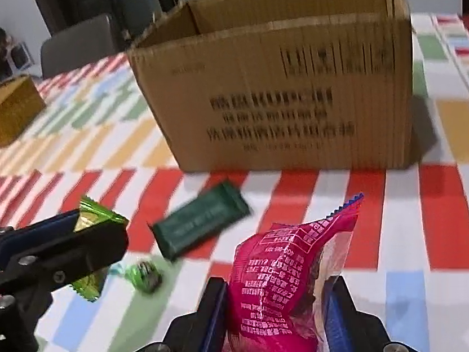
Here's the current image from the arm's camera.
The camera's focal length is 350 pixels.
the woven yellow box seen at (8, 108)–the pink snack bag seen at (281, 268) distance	0.78 m
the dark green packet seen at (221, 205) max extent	0.09 m
